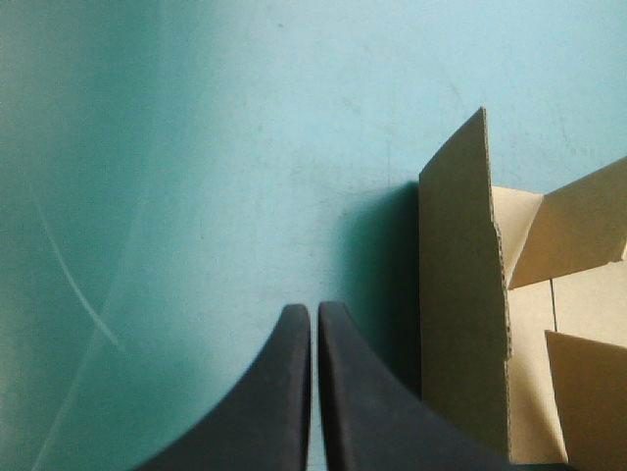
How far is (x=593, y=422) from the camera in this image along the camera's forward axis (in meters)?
0.276

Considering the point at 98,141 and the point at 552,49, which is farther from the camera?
the point at 552,49

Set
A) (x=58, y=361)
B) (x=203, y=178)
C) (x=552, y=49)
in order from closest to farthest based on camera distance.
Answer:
(x=58, y=361) → (x=203, y=178) → (x=552, y=49)

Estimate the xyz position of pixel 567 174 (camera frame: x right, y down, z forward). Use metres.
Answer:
(0.201, -0.029, 0.382)

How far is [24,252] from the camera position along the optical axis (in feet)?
0.841

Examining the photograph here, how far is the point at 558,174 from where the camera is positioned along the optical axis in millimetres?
379

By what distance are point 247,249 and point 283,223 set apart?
29mm

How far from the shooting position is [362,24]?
365 millimetres

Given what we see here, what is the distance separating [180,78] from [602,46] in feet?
1.213

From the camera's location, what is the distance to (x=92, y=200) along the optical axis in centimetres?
27.3

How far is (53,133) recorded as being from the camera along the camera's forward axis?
277 millimetres

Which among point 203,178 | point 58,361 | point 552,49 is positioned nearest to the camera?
point 58,361

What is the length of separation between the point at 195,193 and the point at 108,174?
0.050 metres

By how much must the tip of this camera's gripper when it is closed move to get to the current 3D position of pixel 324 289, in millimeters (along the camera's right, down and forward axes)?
(8, 17, 178)

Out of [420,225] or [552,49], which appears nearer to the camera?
[420,225]

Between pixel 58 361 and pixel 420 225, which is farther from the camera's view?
pixel 420 225

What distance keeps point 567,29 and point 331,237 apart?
30.0 cm

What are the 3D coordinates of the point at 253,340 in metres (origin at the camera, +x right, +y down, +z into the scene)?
(-0.032, 0.074, 0.277)

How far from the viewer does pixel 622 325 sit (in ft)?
1.157

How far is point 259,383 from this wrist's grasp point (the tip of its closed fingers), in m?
0.040

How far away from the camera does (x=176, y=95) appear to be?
1.002 feet

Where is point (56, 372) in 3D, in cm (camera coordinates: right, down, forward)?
(-12.7, 8.1, 24.5)

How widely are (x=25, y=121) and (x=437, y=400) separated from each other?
0.918ft

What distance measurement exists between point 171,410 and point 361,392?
20.9 centimetres

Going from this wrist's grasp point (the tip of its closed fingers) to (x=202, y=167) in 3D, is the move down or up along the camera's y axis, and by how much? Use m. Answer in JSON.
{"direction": "up", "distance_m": 0.059}

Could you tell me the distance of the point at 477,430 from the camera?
0.228 metres

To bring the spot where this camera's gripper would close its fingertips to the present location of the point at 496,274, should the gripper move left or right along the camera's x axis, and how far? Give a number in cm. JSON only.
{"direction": "right", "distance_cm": 8.4}
